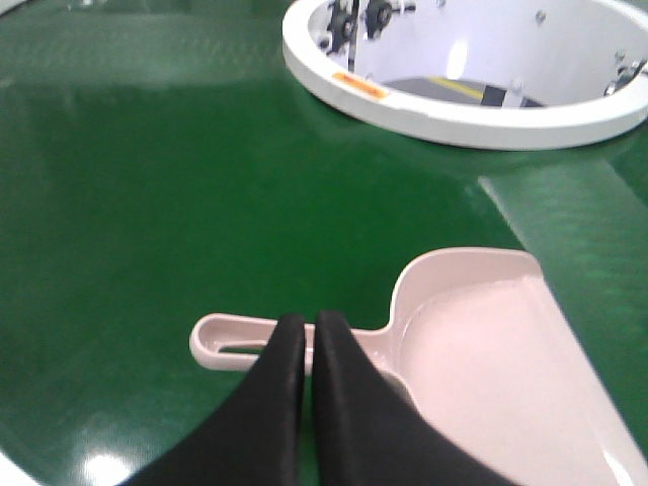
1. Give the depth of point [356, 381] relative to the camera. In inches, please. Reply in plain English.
The distance between the lens and point [356, 381] is 3.5 inches.
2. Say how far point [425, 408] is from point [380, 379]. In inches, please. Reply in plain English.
The segment joining point [425, 408] and point [380, 379] has a length of 11.2 inches.
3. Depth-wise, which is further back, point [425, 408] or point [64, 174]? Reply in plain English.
Of point [425, 408] and point [64, 174], the one sitting further away is point [64, 174].
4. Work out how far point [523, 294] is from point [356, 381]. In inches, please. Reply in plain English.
Going straight from point [523, 294] to point [356, 381] covers 15.1 inches.
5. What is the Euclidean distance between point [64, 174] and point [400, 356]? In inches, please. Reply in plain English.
The actual distance between point [64, 174] and point [400, 356] is close to 15.6 inches.
